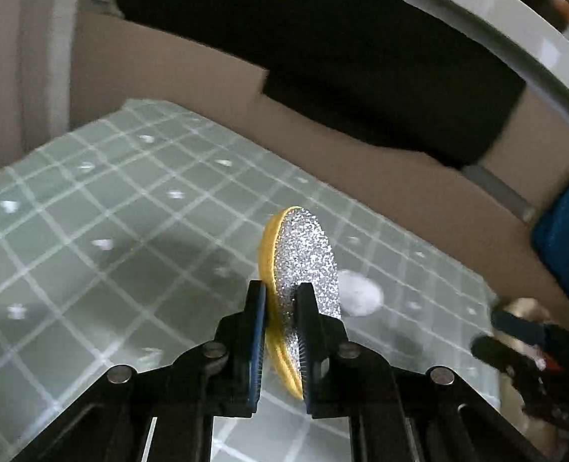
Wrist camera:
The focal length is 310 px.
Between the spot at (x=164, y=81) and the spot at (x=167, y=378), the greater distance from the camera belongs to the spot at (x=164, y=81).
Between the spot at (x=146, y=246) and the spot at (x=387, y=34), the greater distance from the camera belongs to the spot at (x=387, y=34).
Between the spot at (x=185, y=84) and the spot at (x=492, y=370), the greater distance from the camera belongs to the spot at (x=185, y=84).
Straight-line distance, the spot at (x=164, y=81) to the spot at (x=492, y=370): 63.1 centimetres.
